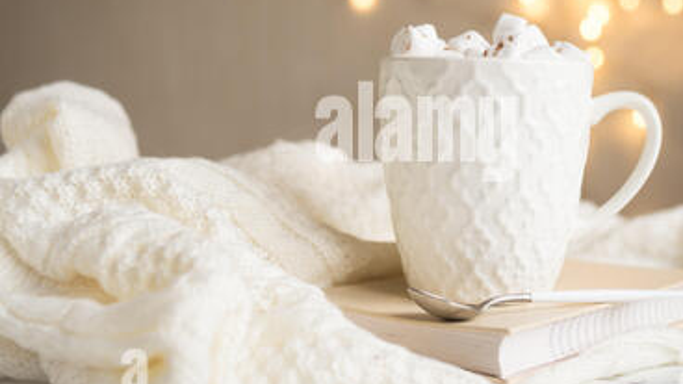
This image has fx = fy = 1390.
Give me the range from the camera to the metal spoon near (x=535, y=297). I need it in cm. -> 65.5 cm
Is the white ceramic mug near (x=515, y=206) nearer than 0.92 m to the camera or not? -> Yes
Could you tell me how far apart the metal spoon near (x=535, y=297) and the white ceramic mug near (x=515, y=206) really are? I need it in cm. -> 4.4 cm
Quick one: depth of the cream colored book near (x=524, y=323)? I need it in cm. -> 62.2 cm
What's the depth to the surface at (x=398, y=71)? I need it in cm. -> 66.9 cm
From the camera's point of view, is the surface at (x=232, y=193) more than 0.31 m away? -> Yes
